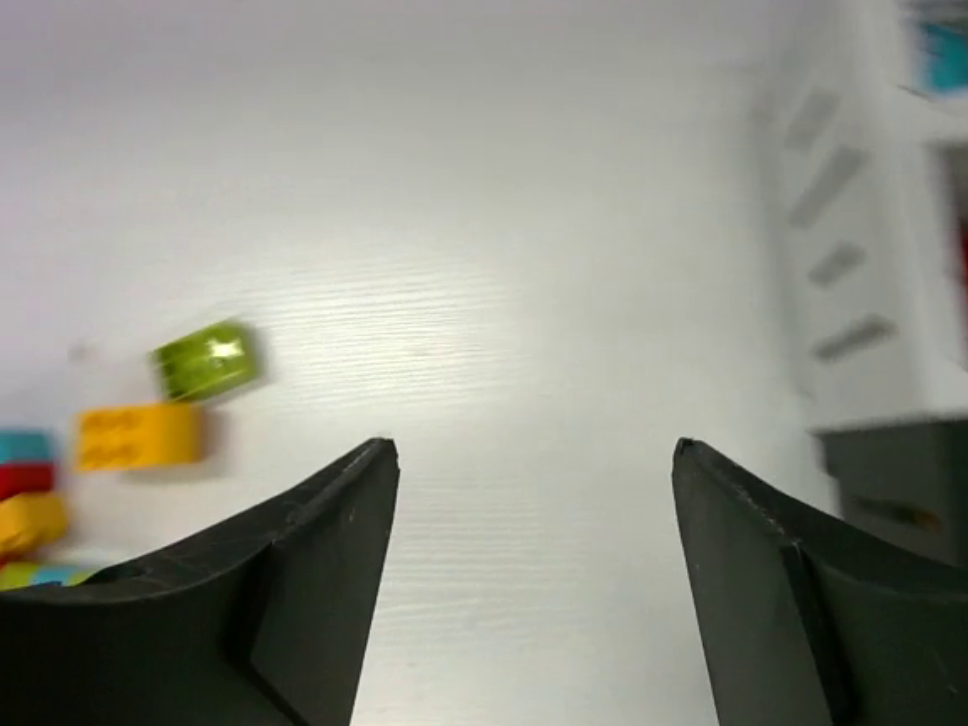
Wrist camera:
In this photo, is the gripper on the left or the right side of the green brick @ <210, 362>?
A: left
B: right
B: right
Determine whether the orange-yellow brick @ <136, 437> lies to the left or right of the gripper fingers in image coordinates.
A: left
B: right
A: left
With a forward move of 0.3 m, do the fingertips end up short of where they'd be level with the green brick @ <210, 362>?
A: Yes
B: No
B: No
